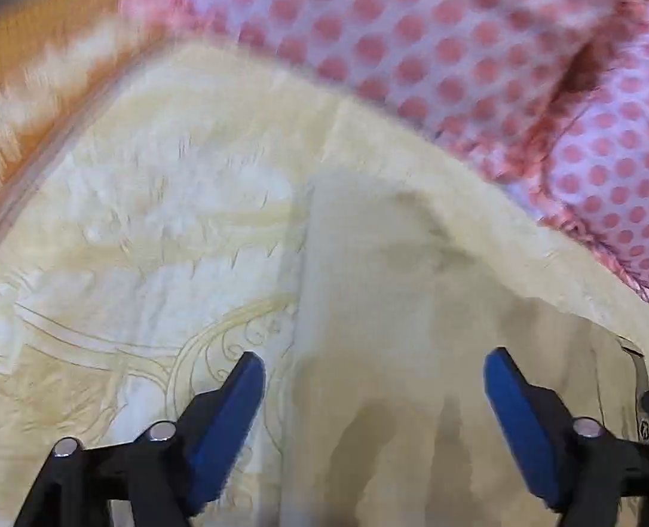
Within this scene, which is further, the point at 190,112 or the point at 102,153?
the point at 190,112

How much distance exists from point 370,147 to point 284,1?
162mm

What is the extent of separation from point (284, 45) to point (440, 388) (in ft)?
1.029

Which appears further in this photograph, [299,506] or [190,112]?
[190,112]

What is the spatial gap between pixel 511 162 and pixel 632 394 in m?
0.276

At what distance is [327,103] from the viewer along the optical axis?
299mm

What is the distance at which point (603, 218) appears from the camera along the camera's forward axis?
1.280ft

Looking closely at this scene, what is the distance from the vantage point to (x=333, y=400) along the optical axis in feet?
0.462

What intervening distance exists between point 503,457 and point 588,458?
0.355ft

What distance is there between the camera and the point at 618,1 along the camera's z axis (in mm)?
254

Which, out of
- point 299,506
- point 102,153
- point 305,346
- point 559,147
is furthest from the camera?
point 559,147

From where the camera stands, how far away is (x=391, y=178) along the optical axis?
273mm

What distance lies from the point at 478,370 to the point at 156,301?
157 mm

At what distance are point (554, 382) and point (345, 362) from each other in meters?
0.148

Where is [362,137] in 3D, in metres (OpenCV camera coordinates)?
(0.029, -0.103, 0.290)

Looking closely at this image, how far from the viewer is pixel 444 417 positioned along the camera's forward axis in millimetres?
149

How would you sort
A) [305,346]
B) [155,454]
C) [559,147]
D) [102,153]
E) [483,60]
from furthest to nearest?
[559,147], [483,60], [102,153], [305,346], [155,454]

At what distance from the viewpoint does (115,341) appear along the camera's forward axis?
129 mm

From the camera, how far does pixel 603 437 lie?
0.196 ft

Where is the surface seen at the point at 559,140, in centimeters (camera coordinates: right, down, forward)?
(30.5, -16.5, 39.4)

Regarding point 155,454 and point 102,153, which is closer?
point 155,454

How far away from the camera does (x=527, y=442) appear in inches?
2.95

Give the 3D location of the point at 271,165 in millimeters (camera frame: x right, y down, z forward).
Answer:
(-34, -61, 224)
